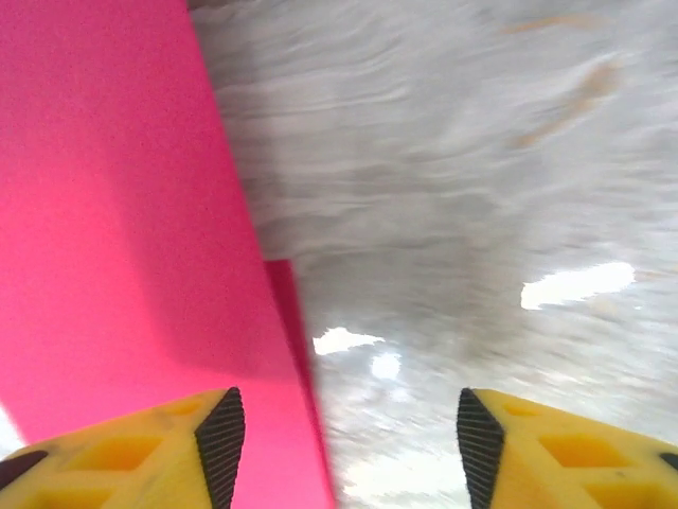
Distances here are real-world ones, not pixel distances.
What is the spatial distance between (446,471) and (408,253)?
6.7 centimetres

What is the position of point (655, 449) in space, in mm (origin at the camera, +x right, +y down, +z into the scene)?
(47, 30, 63)

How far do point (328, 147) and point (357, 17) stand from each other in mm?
27

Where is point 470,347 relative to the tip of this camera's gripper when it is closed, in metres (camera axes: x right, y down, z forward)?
(0.031, -0.012, 0.012)

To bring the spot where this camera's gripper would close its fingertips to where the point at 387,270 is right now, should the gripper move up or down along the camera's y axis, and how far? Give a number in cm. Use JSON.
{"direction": "up", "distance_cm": 3.1}

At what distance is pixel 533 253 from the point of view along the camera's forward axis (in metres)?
0.10

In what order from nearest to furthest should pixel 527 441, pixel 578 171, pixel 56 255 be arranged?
pixel 527 441
pixel 578 171
pixel 56 255

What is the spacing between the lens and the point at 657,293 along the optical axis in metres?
0.10

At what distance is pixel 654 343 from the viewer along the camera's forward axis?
99 mm

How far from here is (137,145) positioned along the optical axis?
0.317 feet

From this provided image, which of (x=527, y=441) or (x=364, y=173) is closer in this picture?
(x=527, y=441)

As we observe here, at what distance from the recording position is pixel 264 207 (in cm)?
9.9

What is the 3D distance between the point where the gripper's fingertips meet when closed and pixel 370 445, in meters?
0.03

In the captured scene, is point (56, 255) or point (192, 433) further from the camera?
point (56, 255)

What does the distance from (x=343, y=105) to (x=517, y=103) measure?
3.6cm

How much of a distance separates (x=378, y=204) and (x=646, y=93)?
0.06 meters

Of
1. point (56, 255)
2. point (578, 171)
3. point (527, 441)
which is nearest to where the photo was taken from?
point (527, 441)

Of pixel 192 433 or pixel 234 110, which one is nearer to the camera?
pixel 192 433

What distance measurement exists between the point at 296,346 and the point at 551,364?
0.214 feet

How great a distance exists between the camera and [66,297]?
114 mm

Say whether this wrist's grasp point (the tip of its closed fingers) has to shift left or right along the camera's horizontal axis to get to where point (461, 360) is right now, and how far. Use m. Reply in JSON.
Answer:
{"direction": "right", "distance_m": 0.029}

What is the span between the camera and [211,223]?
100 millimetres

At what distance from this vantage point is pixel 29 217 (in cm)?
10.7

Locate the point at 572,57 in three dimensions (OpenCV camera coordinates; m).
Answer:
(0.045, -0.039, 0.082)

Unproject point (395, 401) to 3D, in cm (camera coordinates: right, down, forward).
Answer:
(1.4, 4.0, 11.3)

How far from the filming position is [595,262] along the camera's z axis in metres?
0.09

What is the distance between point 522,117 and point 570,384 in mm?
67
